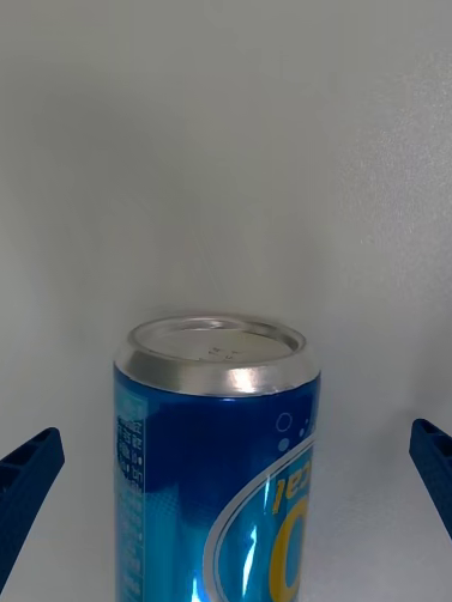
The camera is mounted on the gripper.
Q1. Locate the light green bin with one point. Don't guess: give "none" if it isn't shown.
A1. none

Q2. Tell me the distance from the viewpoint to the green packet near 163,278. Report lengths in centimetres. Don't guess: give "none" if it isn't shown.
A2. none

